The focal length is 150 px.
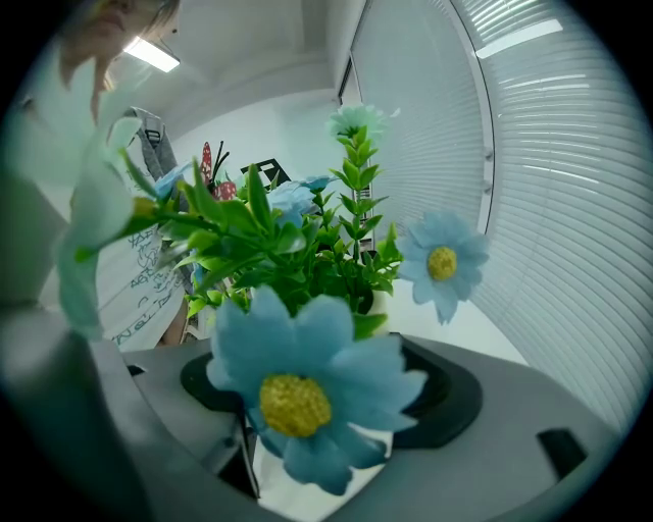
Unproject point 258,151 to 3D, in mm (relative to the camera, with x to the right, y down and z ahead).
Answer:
(-1007, -1583, 1897)

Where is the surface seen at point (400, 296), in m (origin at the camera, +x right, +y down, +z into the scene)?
(0.232, 0.119, 0.457)

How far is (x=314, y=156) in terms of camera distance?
1971mm

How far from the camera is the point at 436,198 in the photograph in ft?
1.871

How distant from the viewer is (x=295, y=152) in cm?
193.5

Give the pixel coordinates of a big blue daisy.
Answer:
(305, 393)

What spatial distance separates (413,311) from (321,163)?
225.0cm

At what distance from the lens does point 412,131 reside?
0.570 metres

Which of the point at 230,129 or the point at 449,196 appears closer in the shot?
the point at 449,196

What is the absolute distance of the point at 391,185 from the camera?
0.952 meters

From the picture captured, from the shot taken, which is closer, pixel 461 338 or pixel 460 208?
pixel 461 338

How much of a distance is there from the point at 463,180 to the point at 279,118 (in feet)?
8.054

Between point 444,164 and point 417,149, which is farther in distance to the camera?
point 417,149

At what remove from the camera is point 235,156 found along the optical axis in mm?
1899

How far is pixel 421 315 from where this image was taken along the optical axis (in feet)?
1.228

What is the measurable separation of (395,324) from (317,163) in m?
2.282

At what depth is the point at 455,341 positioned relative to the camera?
0.922 ft

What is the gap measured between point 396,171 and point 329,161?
150.5 cm
